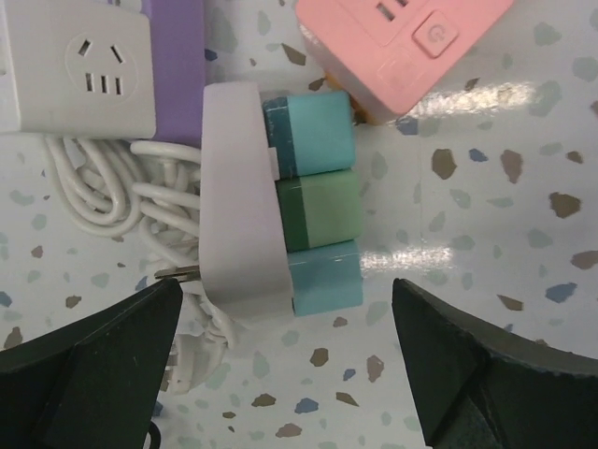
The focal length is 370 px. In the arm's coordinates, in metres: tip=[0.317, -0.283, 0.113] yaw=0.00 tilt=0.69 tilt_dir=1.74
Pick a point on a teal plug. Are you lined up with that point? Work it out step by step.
Teal plug: at (313, 131)
Spot straight below the gripper: (284, 287)
Error right in the picture ≈ 0.006 m
Error up in the picture ≈ 0.066 m
Picture right, in the arm's axes = (cos(yaw), sin(yaw)) = (cos(0.00), sin(0.00)) = (1.000, 0.000)
Picture up, in the arm's axes = (-sin(yaw), cos(yaw)) = (0.000, 1.000)
Move = error right × picture right + error up × picture up = 0.006 × (1.000, 0.000) + 0.066 × (0.000, 1.000) = (0.006, 0.066) m
Goal = tip + move = (0.317, -0.283) + (0.006, 0.066) = (0.323, -0.217) m
Length of the move = √(0.006² + 0.066²) = 0.066 m
Lined up (within 0.02 m)? 0.066 ≥ 0.02, so no
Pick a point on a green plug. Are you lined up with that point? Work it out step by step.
Green plug: at (322, 208)
Spot straight below the gripper: (284, 287)
Error right in the picture ≈ 0.011 m
Error up in the picture ≈ 0.026 m
Picture right, in the arm's axes = (cos(yaw), sin(yaw)) = (cos(0.00), sin(0.00)) = (1.000, 0.000)
Picture up, in the arm's axes = (-sin(yaw), cos(yaw)) = (0.000, 1.000)
Move = error right × picture right + error up × picture up = 0.011 × (1.000, 0.000) + 0.026 × (0.000, 1.000) = (0.011, 0.026) m
Goal = tip + move = (0.317, -0.283) + (0.011, 0.026) = (0.328, -0.257) m
Length of the move = √(0.011² + 0.026²) = 0.028 m
Lined up (within 0.02 m)? 0.028 ≥ 0.02, so no
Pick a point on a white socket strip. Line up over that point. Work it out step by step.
White socket strip: at (238, 201)
Spot straight below the gripper: (284, 287)
Error right in the picture ≈ -0.017 m
Error up in the picture ≈ 0.035 m
Picture right, in the arm's axes = (cos(yaw), sin(yaw)) = (cos(0.00), sin(0.00)) = (1.000, 0.000)
Picture up, in the arm's axes = (-sin(yaw), cos(yaw)) = (0.000, 1.000)
Move = error right × picture right + error up × picture up = -0.017 × (1.000, 0.000) + 0.035 × (0.000, 1.000) = (-0.017, 0.035) m
Goal = tip + move = (0.317, -0.283) + (-0.017, 0.035) = (0.300, -0.248) m
Length of the move = √((-0.017)² + 0.035²) = 0.039 m
Already lined up (within 0.02 m)? 0.039 ≥ 0.02, so no
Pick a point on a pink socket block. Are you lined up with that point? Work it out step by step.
Pink socket block: at (402, 42)
Spot straight below the gripper: (284, 287)
Error right in the picture ≈ 0.042 m
Error up in the picture ≈ 0.093 m
Picture right, in the arm's axes = (cos(yaw), sin(yaw)) = (cos(0.00), sin(0.00)) = (1.000, 0.000)
Picture up, in the arm's axes = (-sin(yaw), cos(yaw)) = (0.000, 1.000)
Move = error right × picture right + error up × picture up = 0.042 × (1.000, 0.000) + 0.093 × (0.000, 1.000) = (0.042, 0.093) m
Goal = tip + move = (0.317, -0.283) + (0.042, 0.093) = (0.359, -0.190) m
Length of the move = √(0.042² + 0.093²) = 0.102 m
Lined up (within 0.02 m)? 0.102 ≥ 0.02, so no
